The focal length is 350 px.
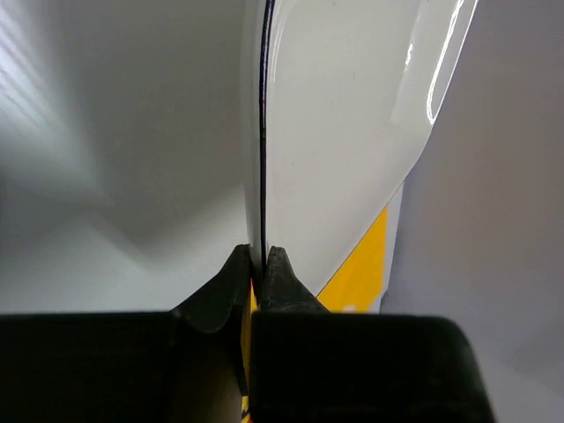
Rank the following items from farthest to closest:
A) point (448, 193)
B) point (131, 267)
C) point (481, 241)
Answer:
point (481, 241)
point (448, 193)
point (131, 267)

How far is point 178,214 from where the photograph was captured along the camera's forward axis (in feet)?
0.622

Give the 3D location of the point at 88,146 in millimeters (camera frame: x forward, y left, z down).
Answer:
(136, 74, -27)

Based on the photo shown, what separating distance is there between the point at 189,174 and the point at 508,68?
13.48 inches

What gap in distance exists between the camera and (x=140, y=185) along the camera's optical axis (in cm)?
16.3

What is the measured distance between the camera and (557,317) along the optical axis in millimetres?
601

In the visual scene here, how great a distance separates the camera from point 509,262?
56.4 cm

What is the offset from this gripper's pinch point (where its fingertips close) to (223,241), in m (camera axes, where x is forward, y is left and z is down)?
(0.084, 0.030, 0.001)

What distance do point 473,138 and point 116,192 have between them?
42.7cm

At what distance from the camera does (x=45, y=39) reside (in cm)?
11.0

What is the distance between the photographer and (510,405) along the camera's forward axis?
0.857m

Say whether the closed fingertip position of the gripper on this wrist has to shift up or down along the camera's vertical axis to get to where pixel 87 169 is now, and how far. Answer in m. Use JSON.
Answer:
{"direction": "up", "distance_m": 0.035}

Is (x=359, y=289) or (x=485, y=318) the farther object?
(x=485, y=318)

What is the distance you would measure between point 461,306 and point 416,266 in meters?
0.145

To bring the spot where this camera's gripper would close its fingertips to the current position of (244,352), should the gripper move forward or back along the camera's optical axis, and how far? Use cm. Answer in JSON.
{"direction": "back", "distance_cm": 6.0}

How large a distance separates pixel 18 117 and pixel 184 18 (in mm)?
75

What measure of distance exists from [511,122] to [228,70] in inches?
13.96

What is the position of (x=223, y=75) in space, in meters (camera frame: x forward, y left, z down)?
(0.173, 0.026, -0.070)

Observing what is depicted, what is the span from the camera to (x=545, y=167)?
15.66 inches

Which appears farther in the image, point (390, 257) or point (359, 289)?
point (390, 257)

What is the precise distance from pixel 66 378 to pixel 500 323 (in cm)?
89.4

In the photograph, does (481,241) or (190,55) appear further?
(481,241)

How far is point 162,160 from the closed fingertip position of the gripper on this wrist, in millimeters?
67

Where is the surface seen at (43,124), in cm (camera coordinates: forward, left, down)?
(12.0, 8.1, -3.2)

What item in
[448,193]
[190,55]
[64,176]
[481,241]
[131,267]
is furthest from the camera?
[481,241]

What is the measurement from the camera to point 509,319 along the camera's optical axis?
0.703 meters

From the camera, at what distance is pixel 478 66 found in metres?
0.356
